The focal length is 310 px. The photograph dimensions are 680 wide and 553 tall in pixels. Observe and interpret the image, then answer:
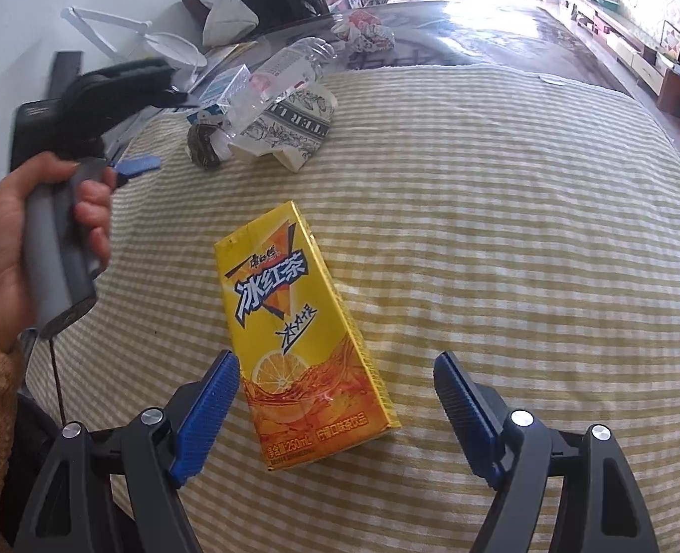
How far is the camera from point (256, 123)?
221mm

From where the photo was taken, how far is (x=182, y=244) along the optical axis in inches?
9.52

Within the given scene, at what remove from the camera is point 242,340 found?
0.137m

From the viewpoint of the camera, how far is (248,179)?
25.5cm

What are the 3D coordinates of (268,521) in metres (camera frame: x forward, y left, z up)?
(0.124, 0.038, -0.133)

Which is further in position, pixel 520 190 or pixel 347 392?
pixel 520 190

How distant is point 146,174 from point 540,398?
47.1cm

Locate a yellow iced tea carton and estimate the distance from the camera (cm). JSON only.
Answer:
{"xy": [306, 340], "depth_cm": 12.9}

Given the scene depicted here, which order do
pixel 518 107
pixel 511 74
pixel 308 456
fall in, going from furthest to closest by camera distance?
pixel 511 74 > pixel 518 107 > pixel 308 456

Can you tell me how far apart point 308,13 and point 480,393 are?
98.8cm

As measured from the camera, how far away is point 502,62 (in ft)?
0.835

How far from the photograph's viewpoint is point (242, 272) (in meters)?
0.156

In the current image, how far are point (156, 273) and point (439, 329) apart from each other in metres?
0.233

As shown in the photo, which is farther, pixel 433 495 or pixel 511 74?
pixel 511 74

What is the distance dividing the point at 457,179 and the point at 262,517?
0.242 metres

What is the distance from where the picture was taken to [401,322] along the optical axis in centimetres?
15.9

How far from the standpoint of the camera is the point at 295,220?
0.162 meters

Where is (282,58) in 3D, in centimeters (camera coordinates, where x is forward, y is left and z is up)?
(26.2, 6.0, 23.1)
